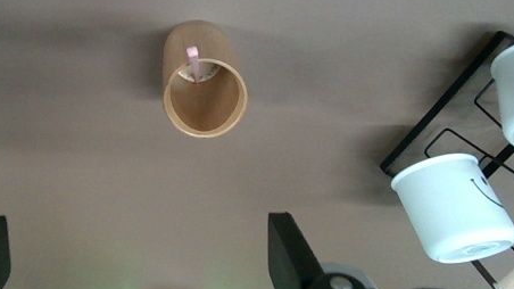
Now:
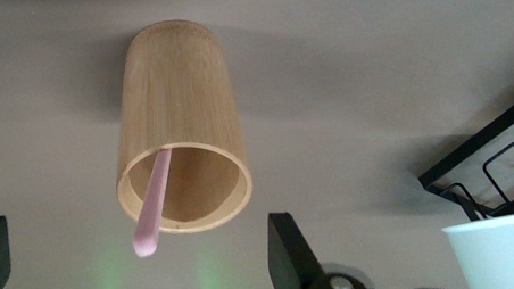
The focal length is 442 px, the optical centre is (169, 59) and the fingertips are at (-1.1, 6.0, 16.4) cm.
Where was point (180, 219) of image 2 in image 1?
[201, 129]
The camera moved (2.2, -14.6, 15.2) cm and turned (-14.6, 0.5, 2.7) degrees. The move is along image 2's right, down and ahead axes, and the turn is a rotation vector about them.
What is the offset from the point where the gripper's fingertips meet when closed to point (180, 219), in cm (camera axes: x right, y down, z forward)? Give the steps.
Match in image 1: (201, 129)
Lens distortion: small
Corrected for the turn = (201, 129) rotated by (14.6, -0.5, -2.7) degrees = (197, 14)
Shift in y = 14 − 219 = -205 px
Pixels from centre = 14 − 59 = -45 px
Depth = (focal length × move down − pixels from centre × move ahead) ÷ shift = (442 × (-14.6) − (-45) × 15.2) ÷ (-205) = (-6453.2 − (-684)) ÷ (-205) = -5769.2 ÷ (-205) = 28.1 cm
Right of the camera = (x − centre x) × depth ÷ focal length = (180 − 169) × 28.1 ÷ 442 = 0.7 cm
Down from the camera = (y − centre y) × depth ÷ focal length = (219 − 59) × 28.1 ÷ 442 = 10.2 cm
Offset = (right, down, depth) − fingertips = (0.7, 10.2, 28.1) − (-1.1, 6.0, 16.4) = (1.8, 4.2, 11.7) cm
Is that point where the fingertips would close? no
